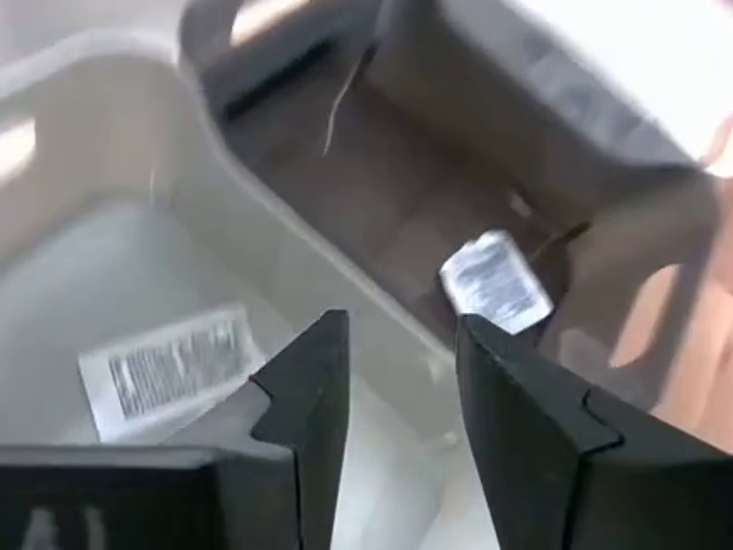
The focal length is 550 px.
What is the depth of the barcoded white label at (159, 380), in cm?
18.4
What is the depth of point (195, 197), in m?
0.198
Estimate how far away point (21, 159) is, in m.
0.162
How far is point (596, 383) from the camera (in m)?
0.200
